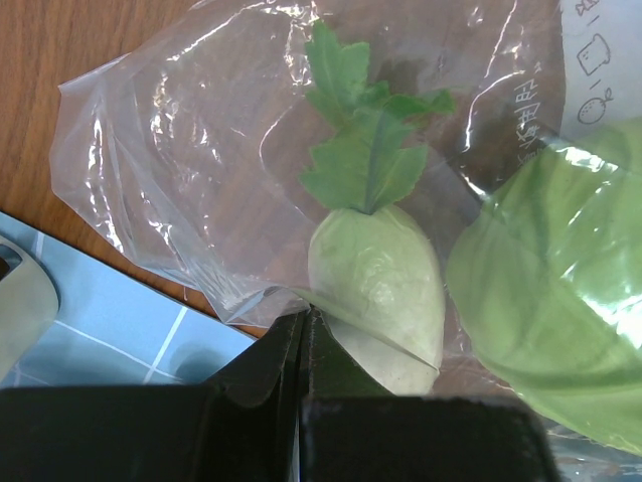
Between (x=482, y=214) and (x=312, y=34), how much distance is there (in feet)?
0.270

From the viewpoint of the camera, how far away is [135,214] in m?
0.185

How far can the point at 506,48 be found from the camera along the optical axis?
127mm

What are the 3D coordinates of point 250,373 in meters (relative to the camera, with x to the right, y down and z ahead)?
(-0.015, 0.028, 0.083)

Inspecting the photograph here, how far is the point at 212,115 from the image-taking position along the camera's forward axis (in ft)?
0.503

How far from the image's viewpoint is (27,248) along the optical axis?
0.212m

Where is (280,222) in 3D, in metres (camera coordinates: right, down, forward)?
(-0.017, -0.008, 0.168)

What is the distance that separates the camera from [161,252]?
0.195 meters

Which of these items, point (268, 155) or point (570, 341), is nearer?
point (570, 341)

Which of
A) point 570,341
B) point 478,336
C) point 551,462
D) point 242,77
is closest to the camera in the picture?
point 551,462

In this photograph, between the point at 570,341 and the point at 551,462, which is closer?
the point at 551,462

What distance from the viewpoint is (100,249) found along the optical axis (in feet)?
0.681

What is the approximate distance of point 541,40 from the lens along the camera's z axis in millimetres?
125

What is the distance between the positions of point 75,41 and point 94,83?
0.015 meters

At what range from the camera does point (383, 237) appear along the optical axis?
0.133m

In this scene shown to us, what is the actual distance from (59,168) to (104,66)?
0.058 metres

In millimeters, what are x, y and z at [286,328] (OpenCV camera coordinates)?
(-10, 26, 117)

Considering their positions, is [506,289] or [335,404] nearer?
[335,404]

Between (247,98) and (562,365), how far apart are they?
135 millimetres

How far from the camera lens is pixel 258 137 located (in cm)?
15.4

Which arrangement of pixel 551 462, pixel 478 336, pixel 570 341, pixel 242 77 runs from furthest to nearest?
1. pixel 242 77
2. pixel 478 336
3. pixel 570 341
4. pixel 551 462

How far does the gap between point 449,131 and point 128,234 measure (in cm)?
15.4

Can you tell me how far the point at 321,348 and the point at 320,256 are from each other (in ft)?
0.154
